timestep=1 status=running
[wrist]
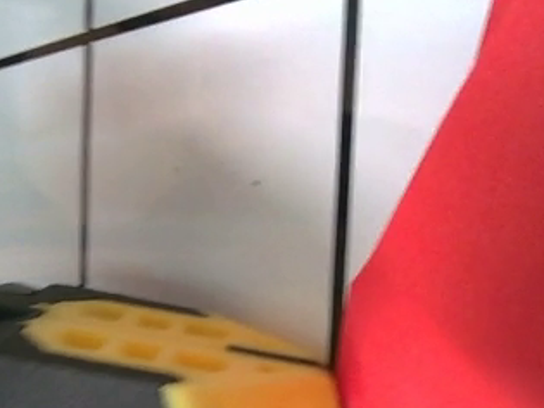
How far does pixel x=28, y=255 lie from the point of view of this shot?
239 millimetres.

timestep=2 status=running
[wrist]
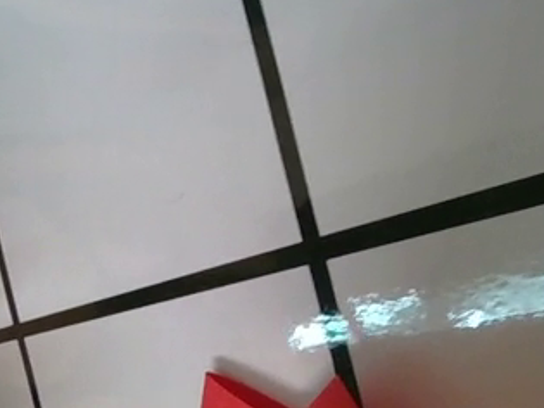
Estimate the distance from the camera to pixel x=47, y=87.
158 millimetres.

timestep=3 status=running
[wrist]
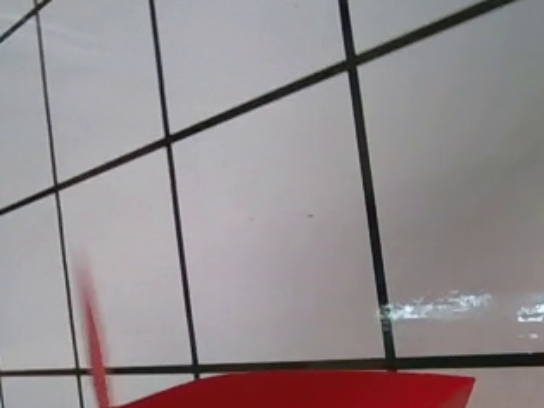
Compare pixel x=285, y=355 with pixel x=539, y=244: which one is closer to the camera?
Pixel x=539, y=244.

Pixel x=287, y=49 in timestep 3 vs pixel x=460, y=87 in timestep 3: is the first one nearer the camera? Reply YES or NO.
NO.

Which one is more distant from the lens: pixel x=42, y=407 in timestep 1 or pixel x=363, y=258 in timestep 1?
Pixel x=363, y=258 in timestep 1.

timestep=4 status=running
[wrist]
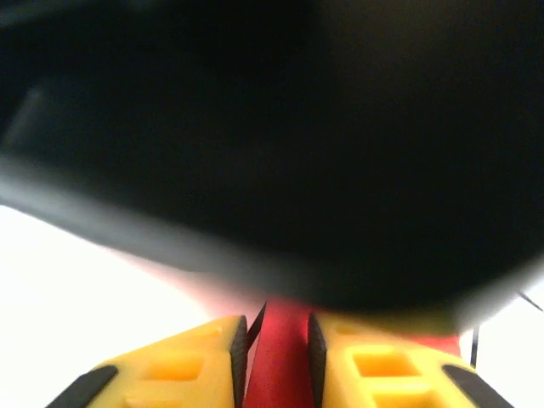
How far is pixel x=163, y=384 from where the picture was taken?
57 millimetres.

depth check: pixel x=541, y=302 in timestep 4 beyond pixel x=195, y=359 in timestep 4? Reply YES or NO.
YES.

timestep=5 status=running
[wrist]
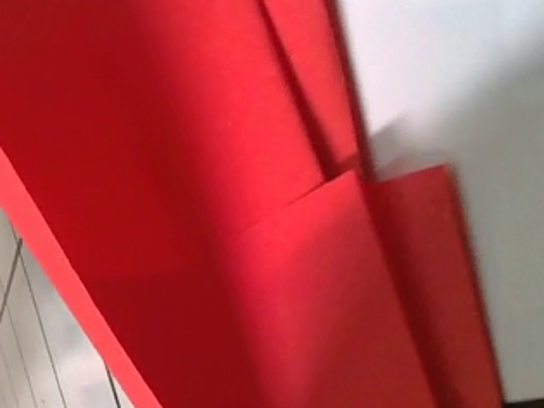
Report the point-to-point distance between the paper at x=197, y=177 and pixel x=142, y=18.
23 millimetres.

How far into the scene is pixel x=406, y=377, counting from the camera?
72 millimetres.

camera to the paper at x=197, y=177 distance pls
98 millimetres.

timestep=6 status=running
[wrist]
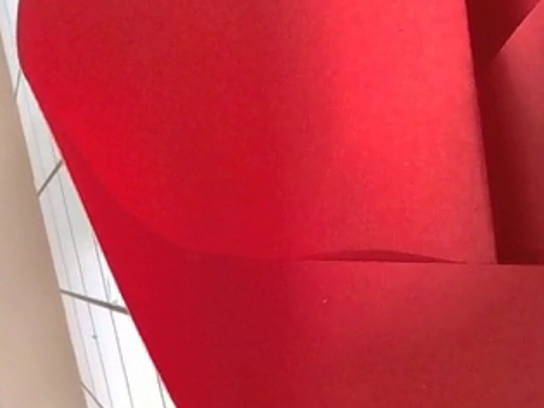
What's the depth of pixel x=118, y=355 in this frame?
423 millimetres.

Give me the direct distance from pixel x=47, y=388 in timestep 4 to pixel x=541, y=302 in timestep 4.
251 millimetres.

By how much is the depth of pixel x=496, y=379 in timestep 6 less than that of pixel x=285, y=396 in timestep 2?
32 millimetres.

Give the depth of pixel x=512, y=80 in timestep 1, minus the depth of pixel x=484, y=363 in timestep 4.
-37 millimetres.

